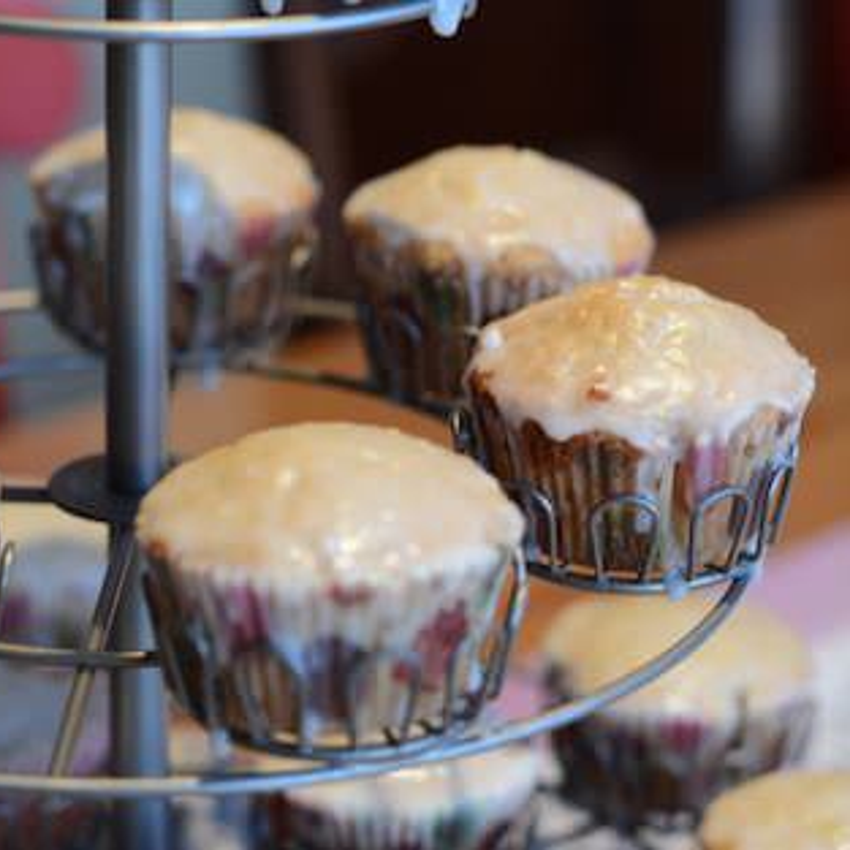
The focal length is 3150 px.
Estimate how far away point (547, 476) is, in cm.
64.4
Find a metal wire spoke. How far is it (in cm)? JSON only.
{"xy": [93, 647], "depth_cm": 59.2}
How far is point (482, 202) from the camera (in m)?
0.717
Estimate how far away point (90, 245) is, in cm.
74.6
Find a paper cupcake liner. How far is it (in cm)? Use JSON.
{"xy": [327, 653], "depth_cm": 57.2}
